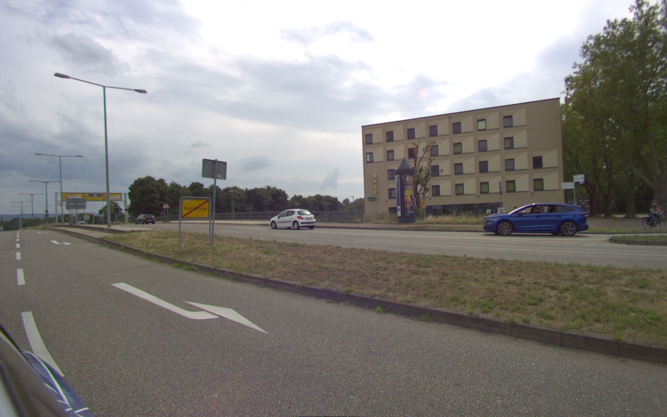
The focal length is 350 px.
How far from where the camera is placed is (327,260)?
27.0 ft

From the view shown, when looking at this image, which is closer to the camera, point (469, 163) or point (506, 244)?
point (506, 244)

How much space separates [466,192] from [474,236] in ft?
104

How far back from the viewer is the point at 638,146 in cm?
3892

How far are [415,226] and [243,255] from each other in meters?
19.1

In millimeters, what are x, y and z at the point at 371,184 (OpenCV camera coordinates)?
(6491, -3388, 52369)

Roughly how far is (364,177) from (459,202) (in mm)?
13936

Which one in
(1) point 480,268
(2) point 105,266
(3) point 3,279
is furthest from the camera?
(2) point 105,266

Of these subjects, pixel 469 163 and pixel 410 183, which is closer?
pixel 410 183

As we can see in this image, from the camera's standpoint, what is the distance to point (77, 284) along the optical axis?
737 centimetres

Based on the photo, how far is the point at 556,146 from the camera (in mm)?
42833

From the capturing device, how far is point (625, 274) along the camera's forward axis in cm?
545

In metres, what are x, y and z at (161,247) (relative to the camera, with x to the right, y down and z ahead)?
(-6.09, 1.44, 12.61)

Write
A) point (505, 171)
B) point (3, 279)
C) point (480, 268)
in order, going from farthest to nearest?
point (505, 171), point (3, 279), point (480, 268)

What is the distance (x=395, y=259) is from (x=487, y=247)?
16.6 feet

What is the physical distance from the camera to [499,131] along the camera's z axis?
45.4 meters

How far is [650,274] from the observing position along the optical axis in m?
5.35

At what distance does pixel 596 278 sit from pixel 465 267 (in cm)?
198

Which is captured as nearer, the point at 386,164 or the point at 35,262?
the point at 35,262

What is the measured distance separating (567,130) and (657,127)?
16.6 meters

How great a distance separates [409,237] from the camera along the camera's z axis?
16.9m

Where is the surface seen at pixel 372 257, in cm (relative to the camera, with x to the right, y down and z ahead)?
(104, 114, 810)

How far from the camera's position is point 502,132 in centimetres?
4527
